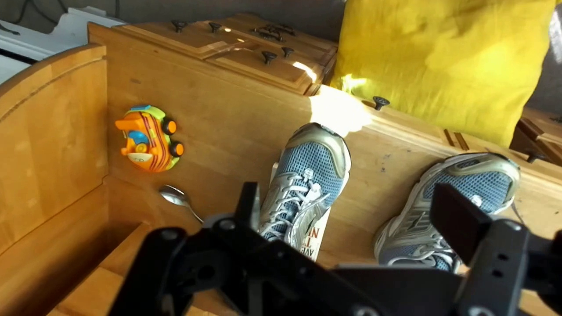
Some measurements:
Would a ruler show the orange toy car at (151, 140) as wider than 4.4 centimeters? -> Yes
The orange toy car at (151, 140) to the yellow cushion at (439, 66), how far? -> 54.8 centimeters
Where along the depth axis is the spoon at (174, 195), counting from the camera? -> 63.2 centimeters
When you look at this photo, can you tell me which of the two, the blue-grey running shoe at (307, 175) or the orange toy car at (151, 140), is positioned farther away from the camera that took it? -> The orange toy car
